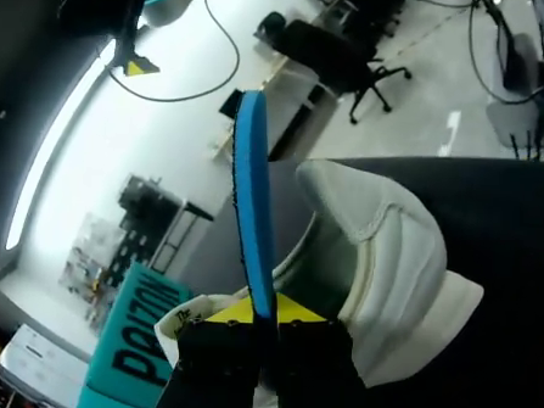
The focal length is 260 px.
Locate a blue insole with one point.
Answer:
(252, 193)

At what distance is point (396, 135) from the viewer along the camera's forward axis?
4.916 ft

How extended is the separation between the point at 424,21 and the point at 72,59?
12.990ft

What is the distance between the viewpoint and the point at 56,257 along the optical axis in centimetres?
245.4

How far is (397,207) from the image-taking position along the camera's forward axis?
0.109 m

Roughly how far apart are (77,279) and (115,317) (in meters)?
3.309

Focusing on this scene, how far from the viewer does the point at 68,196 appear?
96.27 inches

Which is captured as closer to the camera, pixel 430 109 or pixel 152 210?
pixel 430 109

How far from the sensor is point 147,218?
2436mm

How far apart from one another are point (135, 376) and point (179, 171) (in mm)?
2806

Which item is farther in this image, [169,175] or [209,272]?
[169,175]

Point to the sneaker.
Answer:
(388, 266)

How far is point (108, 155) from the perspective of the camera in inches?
100.45

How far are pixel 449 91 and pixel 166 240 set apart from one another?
2712 mm

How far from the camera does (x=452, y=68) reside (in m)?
1.261

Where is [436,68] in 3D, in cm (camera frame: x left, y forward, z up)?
(-121.7, 141.6, 98.3)

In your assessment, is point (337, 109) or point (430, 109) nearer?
point (430, 109)

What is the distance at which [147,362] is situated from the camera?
0.287 meters

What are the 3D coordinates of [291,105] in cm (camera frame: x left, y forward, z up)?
(-26.2, 323.2, 130.5)
